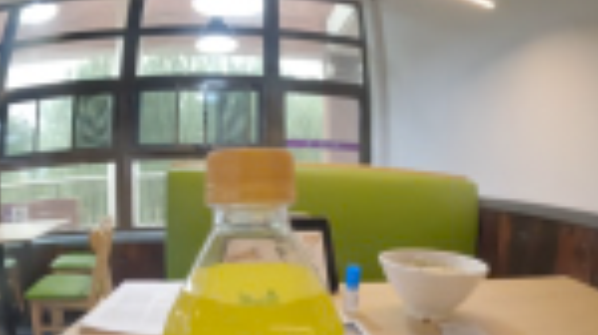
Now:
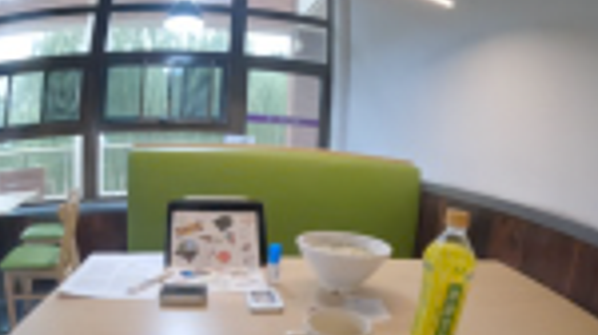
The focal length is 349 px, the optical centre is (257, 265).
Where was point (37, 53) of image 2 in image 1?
[66, 77]
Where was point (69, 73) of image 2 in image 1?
[100, 98]
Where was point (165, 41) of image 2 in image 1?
[198, 65]
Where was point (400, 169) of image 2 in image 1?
[457, 184]
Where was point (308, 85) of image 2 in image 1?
[346, 108]
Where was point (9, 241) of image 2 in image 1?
[39, 269]
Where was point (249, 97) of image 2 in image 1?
[287, 122]
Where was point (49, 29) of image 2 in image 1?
[77, 54]
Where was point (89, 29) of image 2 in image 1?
[118, 53]
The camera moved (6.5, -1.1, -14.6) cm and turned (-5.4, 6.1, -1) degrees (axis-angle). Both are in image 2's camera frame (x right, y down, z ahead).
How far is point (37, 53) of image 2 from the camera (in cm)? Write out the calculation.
In image 1: (66, 77)
Lens distortion: too large to triangulate
Estimated depth: about 229.8 cm
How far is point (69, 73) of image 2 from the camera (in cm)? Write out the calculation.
In image 1: (100, 98)
Lens distortion: too large to triangulate
Estimated depth: about 251.5 cm
